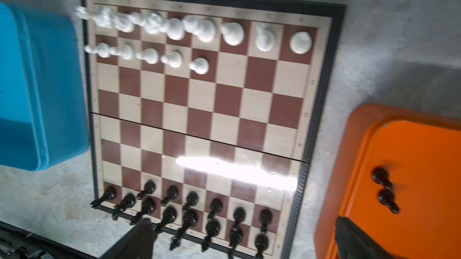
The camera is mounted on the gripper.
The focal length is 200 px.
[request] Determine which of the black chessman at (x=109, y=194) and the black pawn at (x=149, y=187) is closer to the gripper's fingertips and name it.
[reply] black pawn
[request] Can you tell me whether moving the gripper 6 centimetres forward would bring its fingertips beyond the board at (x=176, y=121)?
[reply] no
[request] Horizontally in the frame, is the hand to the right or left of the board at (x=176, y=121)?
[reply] right
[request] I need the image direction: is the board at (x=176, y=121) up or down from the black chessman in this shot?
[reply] up
